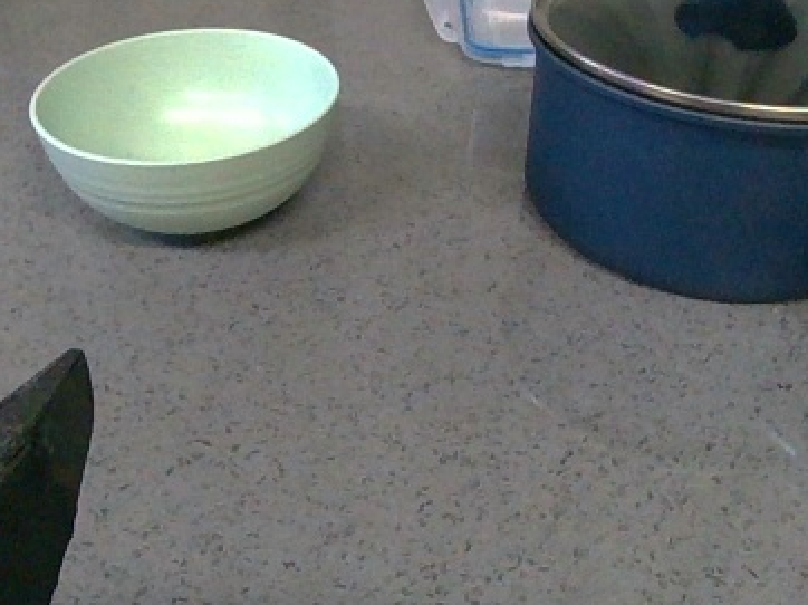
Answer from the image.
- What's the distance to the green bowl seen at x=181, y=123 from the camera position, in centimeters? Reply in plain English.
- It's roughly 44.4 cm from the lens.
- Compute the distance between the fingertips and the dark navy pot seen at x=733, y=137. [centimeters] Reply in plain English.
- About 24.0 cm straight-line.
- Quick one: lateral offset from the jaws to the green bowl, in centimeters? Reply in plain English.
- I'd say 10.2 cm left.
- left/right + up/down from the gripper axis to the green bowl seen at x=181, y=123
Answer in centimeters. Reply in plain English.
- Shift 10.2 cm left and 13.0 cm down.
